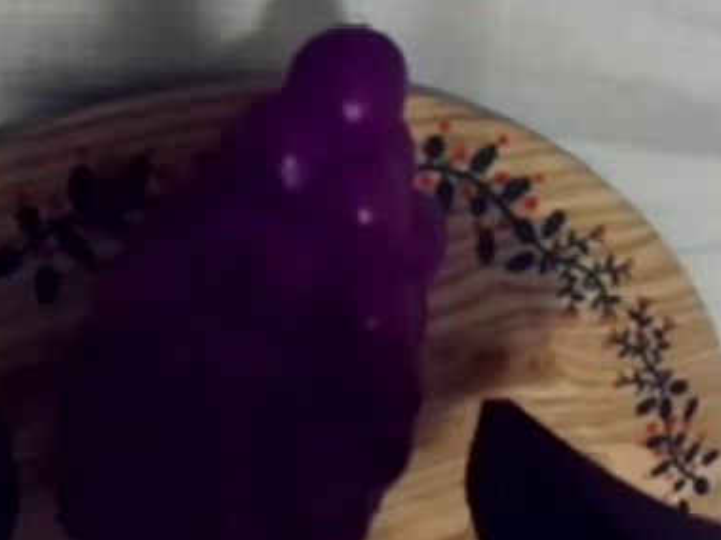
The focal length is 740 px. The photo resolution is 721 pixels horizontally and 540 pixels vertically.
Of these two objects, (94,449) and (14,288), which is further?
(14,288)

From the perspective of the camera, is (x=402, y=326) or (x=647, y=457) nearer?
(x=402, y=326)

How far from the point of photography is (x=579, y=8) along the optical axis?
0.536 ft

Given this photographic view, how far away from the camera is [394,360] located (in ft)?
0.36

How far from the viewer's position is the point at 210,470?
104 millimetres

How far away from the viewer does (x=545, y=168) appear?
0.16m

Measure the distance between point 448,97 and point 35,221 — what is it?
0.283 feet

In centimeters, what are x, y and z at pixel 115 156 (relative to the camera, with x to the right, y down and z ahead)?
(-4.5, -2.1, 13.2)

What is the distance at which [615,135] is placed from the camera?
0.17 m

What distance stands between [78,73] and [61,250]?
0.115 ft

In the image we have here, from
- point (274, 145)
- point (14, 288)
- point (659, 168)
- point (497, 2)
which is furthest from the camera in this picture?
point (659, 168)

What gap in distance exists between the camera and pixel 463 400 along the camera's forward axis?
174 mm

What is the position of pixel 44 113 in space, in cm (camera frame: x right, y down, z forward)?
(-6.1, -3.1, 13.3)

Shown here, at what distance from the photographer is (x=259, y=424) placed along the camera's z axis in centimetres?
10.5

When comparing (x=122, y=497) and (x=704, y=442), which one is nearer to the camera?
(x=122, y=497)

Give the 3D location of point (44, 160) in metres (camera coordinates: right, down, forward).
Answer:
(-0.058, -0.020, 0.127)

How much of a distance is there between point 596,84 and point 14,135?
0.428 ft

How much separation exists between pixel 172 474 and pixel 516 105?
0.361ft

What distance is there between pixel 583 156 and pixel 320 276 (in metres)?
0.10

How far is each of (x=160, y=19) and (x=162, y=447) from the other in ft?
0.27

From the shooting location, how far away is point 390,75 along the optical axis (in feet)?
0.34

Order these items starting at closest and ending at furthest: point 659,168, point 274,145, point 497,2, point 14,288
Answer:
point 274,145, point 14,288, point 497,2, point 659,168

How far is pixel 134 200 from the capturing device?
135mm
